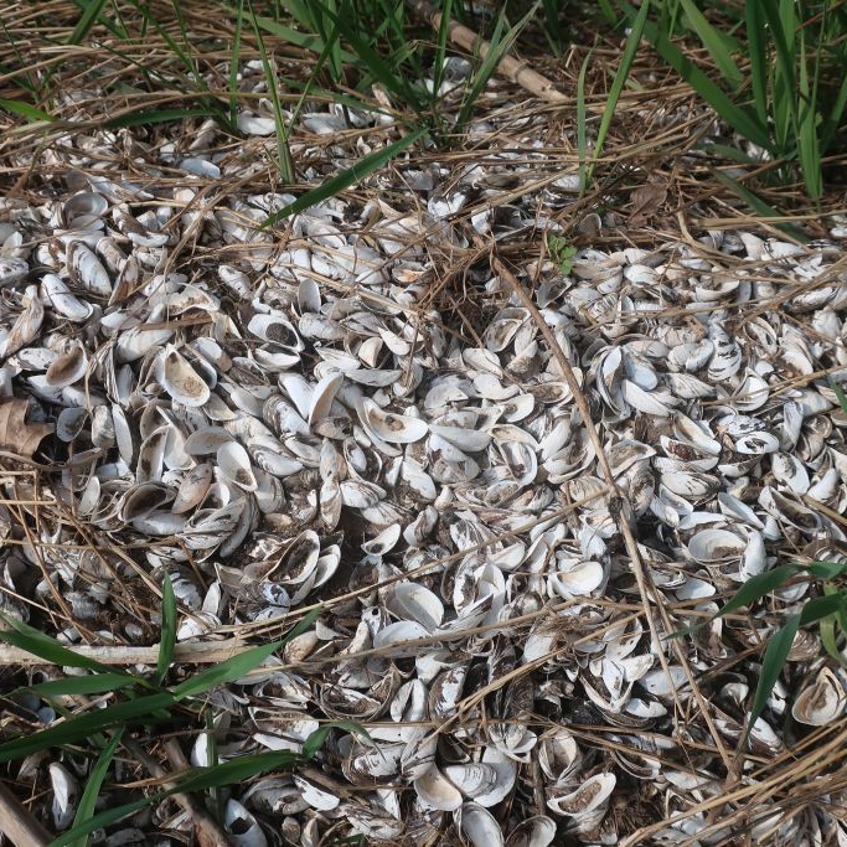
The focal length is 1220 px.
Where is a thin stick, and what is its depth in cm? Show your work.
Pixel: (619, 515)
Edges: (492, 248), (729, 778)
Span in pixels = sqrt((729 - 492)^2 + (778 - 248)^2) = 581 px
Real span ≈ 29.3 cm
Depth = focal length * real span / span in pixels = 1220 * 29.3 / 581 = 61.5 cm
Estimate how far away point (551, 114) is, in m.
0.78
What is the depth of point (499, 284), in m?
0.69
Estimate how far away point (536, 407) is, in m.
0.65
